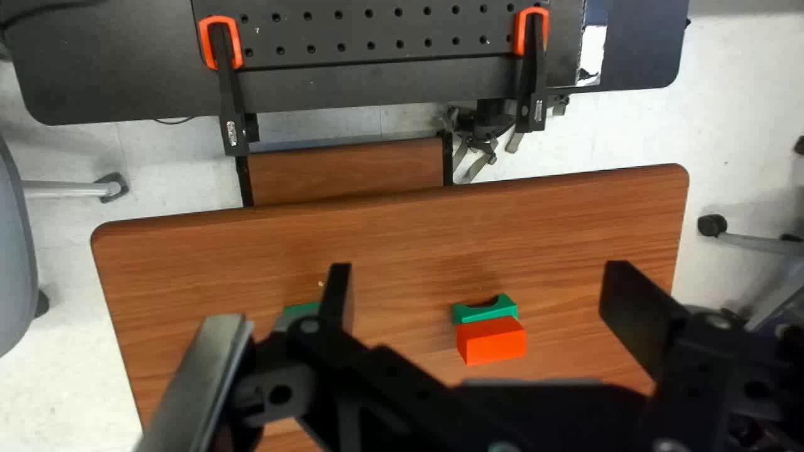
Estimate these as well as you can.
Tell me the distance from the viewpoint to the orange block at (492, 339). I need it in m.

About 0.445 meters.

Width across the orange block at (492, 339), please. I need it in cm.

About 3.9 centimeters.

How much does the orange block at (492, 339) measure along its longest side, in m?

About 0.067 meters.

